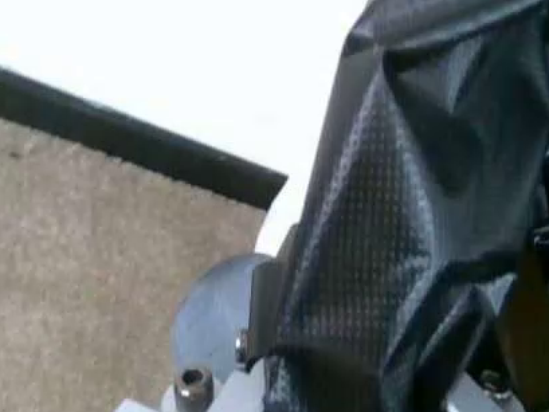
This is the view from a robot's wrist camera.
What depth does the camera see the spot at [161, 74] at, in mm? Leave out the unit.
434

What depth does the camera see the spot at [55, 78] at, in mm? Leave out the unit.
434

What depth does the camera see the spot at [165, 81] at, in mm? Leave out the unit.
439

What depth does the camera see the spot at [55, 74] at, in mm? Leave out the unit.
431

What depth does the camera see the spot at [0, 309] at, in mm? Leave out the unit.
384

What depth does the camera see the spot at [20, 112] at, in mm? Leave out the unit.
453

